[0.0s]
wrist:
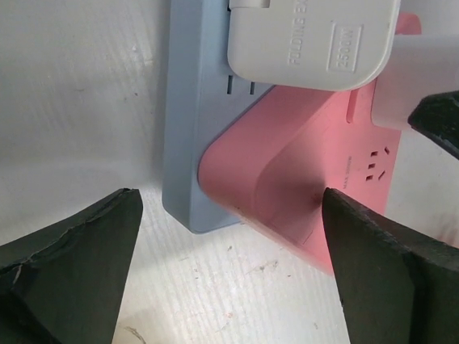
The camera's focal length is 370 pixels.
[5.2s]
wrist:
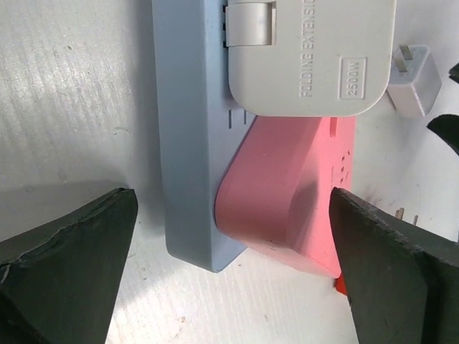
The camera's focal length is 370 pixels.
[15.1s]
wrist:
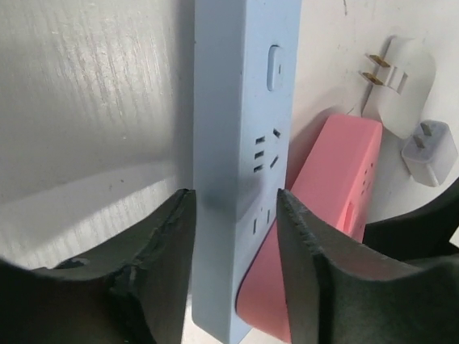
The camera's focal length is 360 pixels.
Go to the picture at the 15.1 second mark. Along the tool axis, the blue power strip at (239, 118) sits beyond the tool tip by 1.7 centimetres.
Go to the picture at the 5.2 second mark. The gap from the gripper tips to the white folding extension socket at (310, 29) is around 7.3 centimetres.
